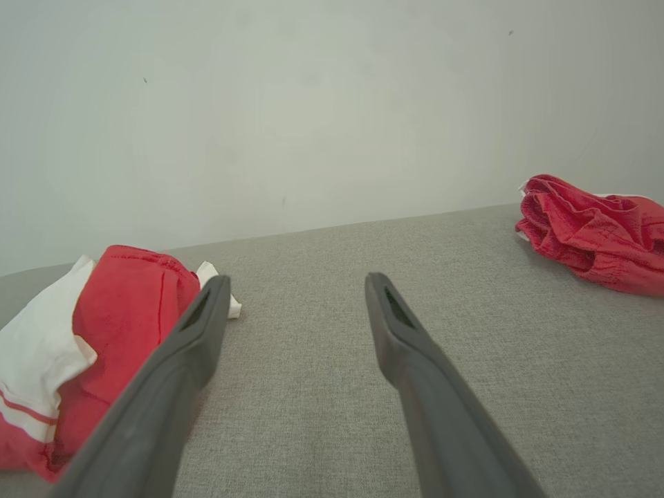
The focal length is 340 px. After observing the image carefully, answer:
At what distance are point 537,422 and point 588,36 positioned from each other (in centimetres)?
57.3

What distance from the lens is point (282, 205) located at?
0.649 m

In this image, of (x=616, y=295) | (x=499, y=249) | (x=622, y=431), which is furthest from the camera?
(x=499, y=249)

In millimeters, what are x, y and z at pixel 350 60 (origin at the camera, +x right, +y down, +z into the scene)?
(27, -289, 547)

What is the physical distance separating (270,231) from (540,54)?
0.512 metres

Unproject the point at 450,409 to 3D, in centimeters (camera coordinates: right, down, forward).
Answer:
(2.3, 3.2, 6.6)

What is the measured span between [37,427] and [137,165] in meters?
0.560

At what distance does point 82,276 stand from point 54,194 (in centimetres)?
58.2

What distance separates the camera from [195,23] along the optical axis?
539 mm

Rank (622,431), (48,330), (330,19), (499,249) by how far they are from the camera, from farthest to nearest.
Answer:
(330,19)
(499,249)
(48,330)
(622,431)

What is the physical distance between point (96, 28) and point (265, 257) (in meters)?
0.502

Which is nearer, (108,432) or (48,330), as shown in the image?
(108,432)

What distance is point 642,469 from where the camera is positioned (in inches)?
6.42

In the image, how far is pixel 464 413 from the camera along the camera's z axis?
0.065 metres

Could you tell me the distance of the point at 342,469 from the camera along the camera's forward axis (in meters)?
0.181

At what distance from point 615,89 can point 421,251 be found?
1.443 feet

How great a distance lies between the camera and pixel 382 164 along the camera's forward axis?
606 mm

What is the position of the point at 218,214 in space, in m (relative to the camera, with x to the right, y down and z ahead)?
(-0.225, -0.067, 0.665)

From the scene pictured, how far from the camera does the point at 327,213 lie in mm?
649

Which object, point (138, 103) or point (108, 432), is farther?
point (138, 103)

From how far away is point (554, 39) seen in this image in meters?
0.520

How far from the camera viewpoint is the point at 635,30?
0.507 m

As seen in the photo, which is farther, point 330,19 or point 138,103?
point 138,103
